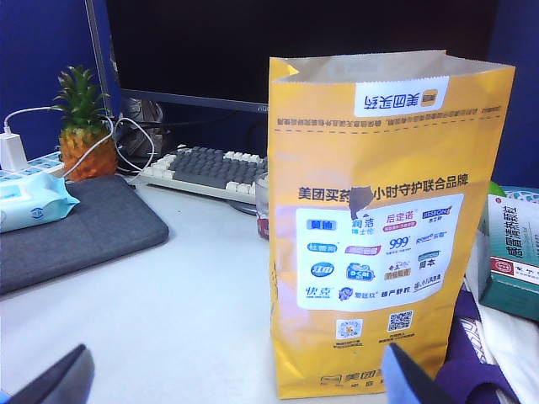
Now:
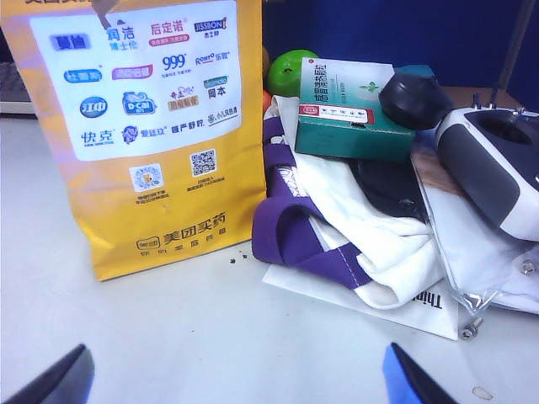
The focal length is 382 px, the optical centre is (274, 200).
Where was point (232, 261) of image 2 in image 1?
out of view
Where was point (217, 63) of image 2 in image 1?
[434, 241]
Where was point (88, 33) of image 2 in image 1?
[338, 221]
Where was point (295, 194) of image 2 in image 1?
[480, 357]
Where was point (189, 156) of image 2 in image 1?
[389, 315]
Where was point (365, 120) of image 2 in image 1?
out of view
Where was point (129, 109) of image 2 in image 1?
[350, 275]
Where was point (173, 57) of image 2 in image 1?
[399, 239]
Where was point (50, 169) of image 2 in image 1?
[233, 258]
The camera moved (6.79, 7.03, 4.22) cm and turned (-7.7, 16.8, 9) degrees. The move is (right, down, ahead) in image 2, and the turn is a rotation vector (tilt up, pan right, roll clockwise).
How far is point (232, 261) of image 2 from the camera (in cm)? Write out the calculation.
Same point in image 1: out of view, so can't triangulate
Estimated depth ≈ 33.7 cm
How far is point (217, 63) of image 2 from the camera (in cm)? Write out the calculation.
Same point in image 1: (434, 241)
Lens distortion: small
With the camera's turn undone = (434, 241) rotated by (7.7, -16.8, -9) degrees = (314, 173)
Disparity in y = 173 - 63 = 110 px
Pixels from centre = 173 - 200 = -27 px
Depth = (focal length × move down - pixels from centre × move ahead) / disparity = (382 × 7.03 - (-27) × 4.22) / 110 = (2685.46 - (-113.94)) / 110 = 2799.4 / 110 = 25.4 cm
